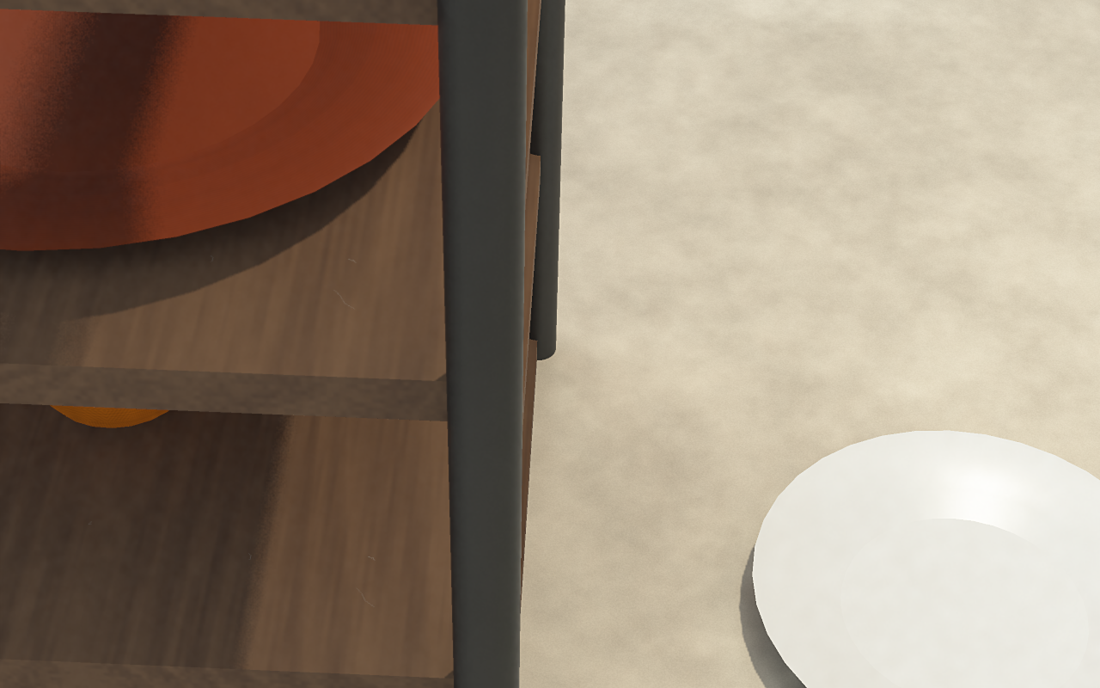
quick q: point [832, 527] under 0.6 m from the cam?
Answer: No.
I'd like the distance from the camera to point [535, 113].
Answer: 1.067 m.
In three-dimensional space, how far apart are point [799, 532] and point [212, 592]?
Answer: 0.459 m.
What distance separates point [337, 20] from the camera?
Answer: 0.488 m.
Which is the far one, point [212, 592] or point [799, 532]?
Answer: Point [799, 532].
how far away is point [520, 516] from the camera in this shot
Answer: 0.604 m.
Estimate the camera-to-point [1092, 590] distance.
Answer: 1.061 m.
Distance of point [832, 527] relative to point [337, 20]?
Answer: 0.654 m.
